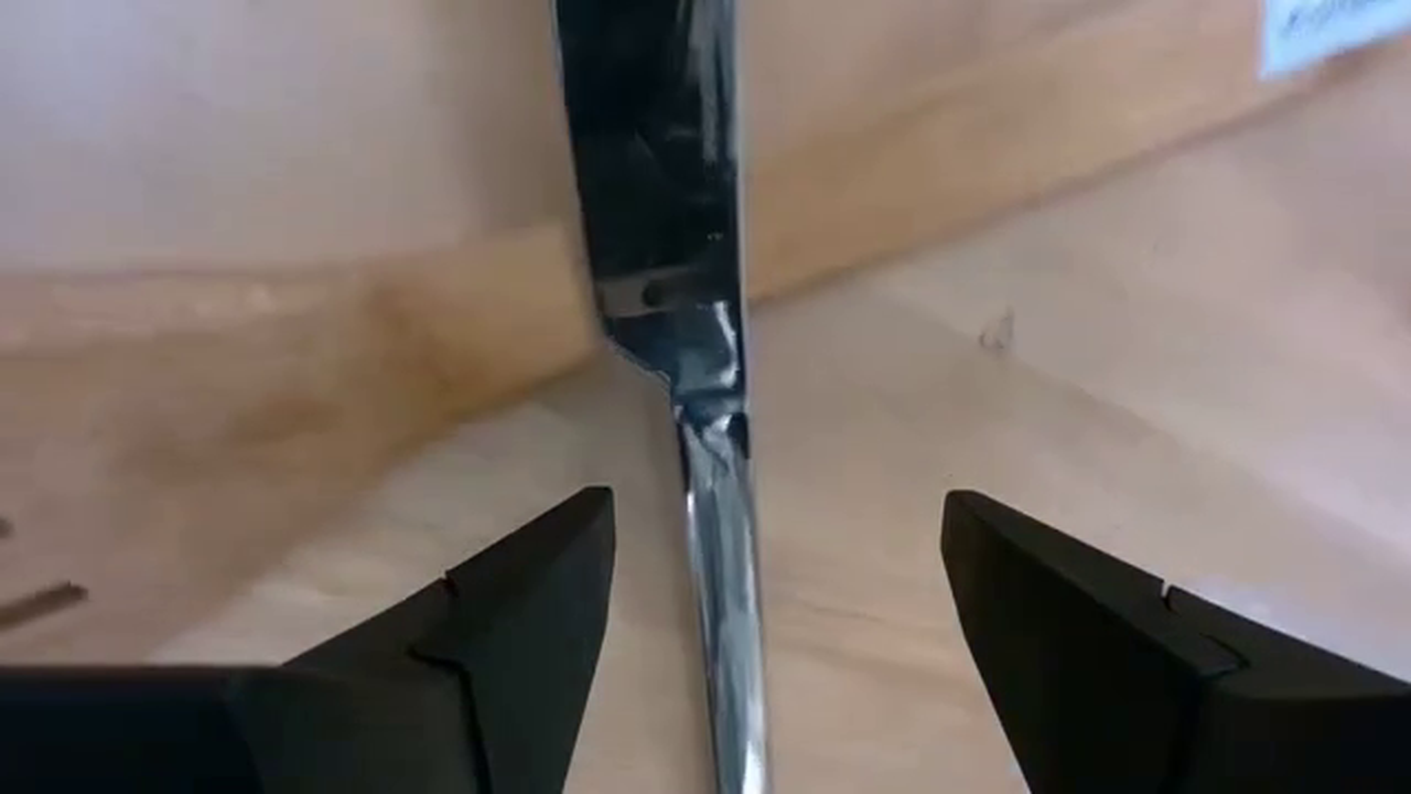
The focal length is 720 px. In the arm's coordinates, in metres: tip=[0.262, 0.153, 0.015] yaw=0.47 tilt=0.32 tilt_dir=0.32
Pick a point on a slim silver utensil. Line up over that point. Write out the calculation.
Slim silver utensil: pixel (711, 466)
Where the gripper would land: (740, 479)
Gap right in the image ≈ -0.005 m
Gap up in the image ≈ 0.003 m
Image right, in the arm's axes = (cos(yaw), sin(yaw)) = (cos(0.47), sin(0.47)) = (0.892, 0.453)
Image up, in the arm's axes = (-sin(yaw), cos(yaw)) = (-0.453, 0.892)
Move = gap right × image right + gap up × image up = -0.005 × (0.892, 0.453) + 0.003 × (-0.453, 0.892) = (-0.006, 0.000) m
Target = tip + move = (0.262, 0.153) + (-0.006, 0.000) = (0.256, 0.153) m
Length of the move = √((-0.006)² + 0.000²) = 0.006 m
Already lined up (within 0.02 m)? 0.006 < 0.02, so yes
